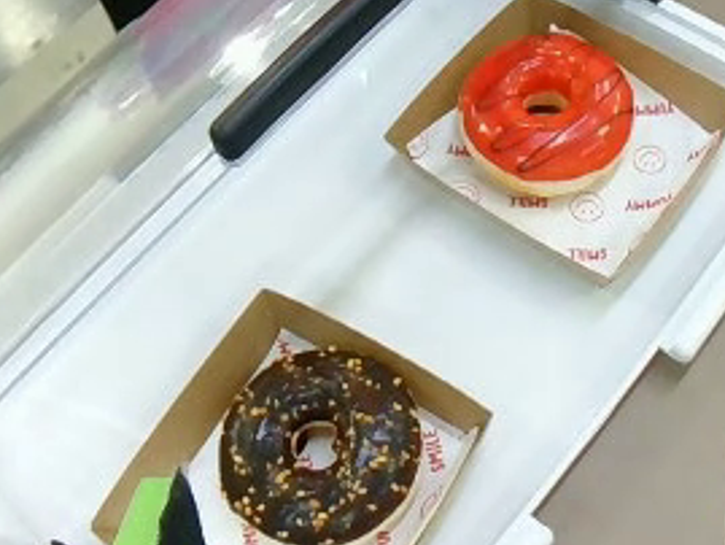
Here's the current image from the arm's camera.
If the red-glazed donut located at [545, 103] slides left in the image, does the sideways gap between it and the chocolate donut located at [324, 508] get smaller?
Yes.
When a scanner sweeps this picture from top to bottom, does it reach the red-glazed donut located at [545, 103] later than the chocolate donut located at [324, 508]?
No.
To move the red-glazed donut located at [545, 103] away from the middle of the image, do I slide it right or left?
Right.
